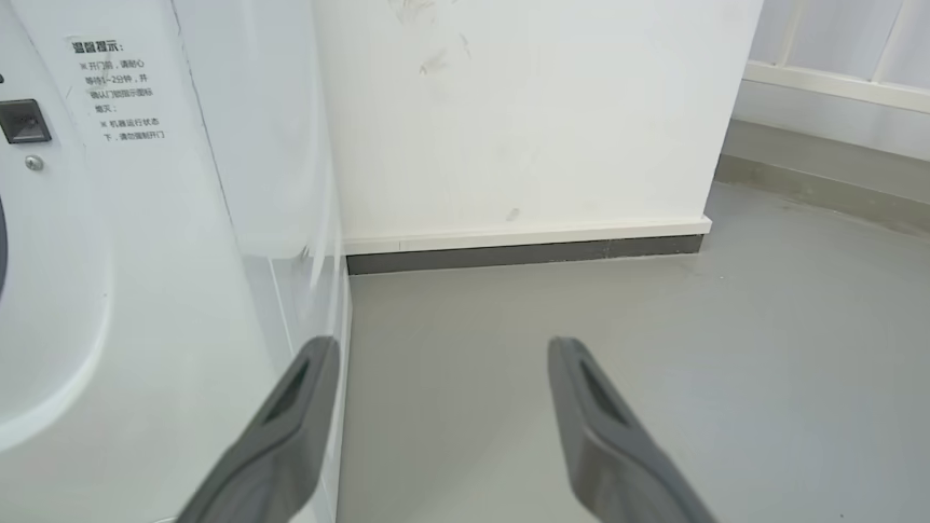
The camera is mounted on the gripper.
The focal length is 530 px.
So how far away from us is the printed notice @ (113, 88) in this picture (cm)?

Approximately 25.2 cm

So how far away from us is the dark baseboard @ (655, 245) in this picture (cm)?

Approximately 101.5 cm

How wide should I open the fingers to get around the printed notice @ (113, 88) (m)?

Approximately 0.035 m

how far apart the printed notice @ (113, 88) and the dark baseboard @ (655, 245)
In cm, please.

Approximately 95.8 cm

